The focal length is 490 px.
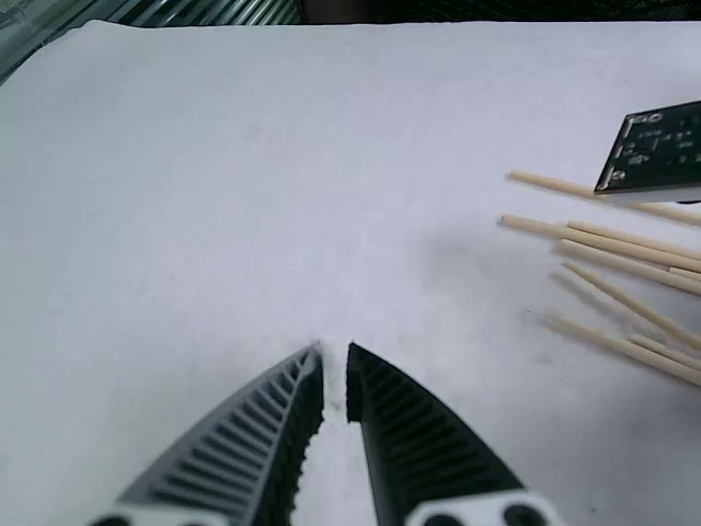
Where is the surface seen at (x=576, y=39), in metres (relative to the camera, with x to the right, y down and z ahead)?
(0.172, -0.171, 0.378)

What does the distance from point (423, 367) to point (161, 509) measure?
16.7cm

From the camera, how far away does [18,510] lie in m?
0.215

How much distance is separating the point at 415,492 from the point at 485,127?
28.9cm

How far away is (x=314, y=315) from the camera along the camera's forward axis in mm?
258

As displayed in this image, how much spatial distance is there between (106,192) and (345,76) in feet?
0.652

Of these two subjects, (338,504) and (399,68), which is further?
(399,68)

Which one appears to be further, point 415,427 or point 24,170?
point 24,170

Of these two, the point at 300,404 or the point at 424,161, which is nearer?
the point at 300,404

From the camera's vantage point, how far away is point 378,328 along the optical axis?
0.247 m

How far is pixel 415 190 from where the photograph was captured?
304 mm

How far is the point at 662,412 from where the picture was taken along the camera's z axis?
0.668 ft

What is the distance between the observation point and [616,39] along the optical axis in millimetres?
371

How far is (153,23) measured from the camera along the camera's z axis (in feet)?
2.194

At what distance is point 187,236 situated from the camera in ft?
1.005

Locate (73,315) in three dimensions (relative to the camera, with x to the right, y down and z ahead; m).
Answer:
(-0.156, 0.029, 0.280)

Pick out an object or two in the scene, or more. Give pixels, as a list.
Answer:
- black circuit board [657, 148]

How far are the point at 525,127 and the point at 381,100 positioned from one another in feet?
0.345
